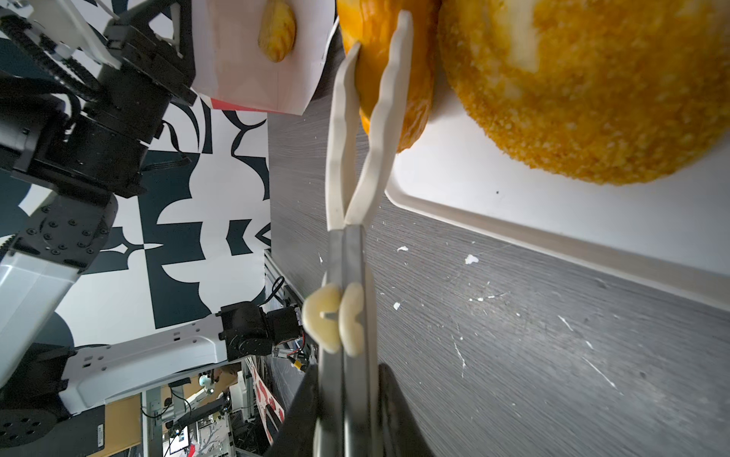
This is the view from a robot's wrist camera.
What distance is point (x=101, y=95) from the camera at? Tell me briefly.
Somewhere near 24.0 cm.

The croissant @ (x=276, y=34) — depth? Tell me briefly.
Roughly 37.6 cm.

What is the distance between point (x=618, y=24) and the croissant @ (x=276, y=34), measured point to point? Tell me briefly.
40.6 cm

